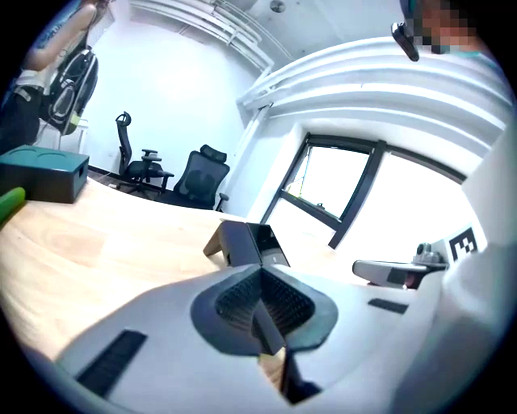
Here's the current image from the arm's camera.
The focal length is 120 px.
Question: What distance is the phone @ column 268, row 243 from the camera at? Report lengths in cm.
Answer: Looks like 21 centimeters.

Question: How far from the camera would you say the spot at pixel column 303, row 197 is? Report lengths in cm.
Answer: The camera is 159 centimeters from the spot at pixel column 303, row 197.

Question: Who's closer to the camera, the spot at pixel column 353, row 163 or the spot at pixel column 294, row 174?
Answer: It's the spot at pixel column 353, row 163.

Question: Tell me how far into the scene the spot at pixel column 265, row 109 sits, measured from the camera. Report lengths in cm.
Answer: Approximately 150 centimeters.

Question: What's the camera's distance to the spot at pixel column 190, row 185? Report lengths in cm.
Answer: Depth: 121 centimeters.

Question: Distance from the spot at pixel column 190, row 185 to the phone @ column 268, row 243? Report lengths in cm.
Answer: 129 centimeters

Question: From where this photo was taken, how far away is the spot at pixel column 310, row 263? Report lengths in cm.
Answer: Around 39 centimeters.

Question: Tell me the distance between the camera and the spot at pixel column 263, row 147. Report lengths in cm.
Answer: I'd estimate 160 centimeters.

